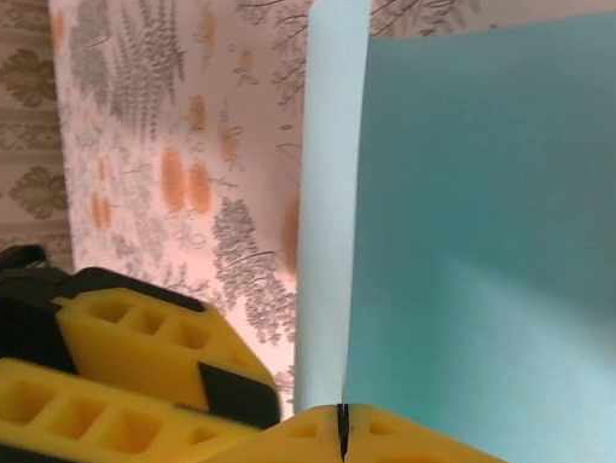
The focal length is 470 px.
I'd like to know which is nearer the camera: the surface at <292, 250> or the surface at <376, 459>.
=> The surface at <376, 459>.
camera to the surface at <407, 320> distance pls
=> 14.6 centimeters.
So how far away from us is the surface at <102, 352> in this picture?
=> 12.5 centimeters.
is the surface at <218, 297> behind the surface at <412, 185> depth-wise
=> Yes.
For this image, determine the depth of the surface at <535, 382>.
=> 11.2 centimeters.
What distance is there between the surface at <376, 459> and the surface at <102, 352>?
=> 8.6 centimeters.
